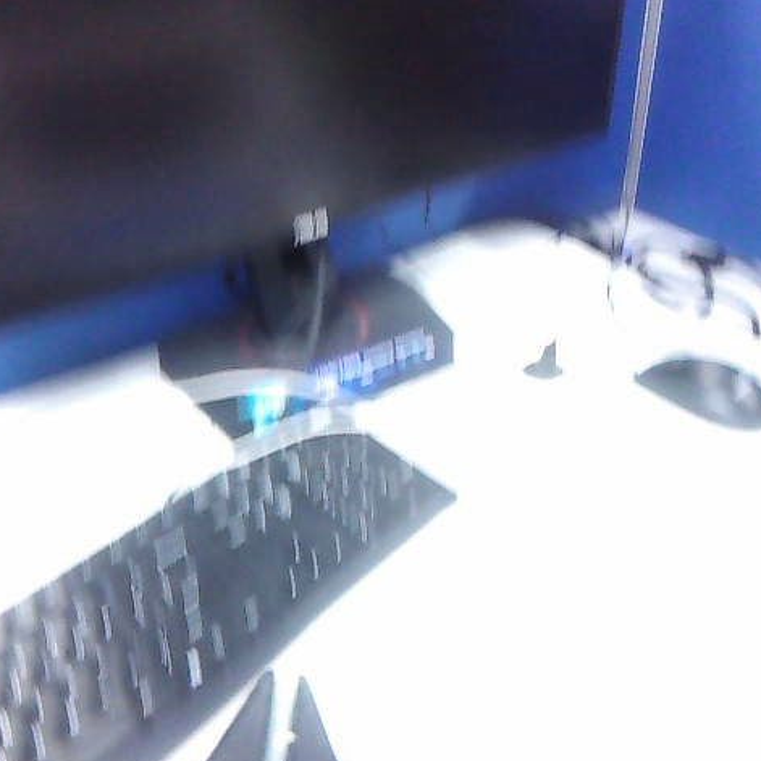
Operator: Please find the distance between the keyboard @ (151, 611) and the gripper's fingertips. Answer in a sentence.
Robot: The separation between the fingertips and the keyboard @ (151, 611) measures 0.373 m.
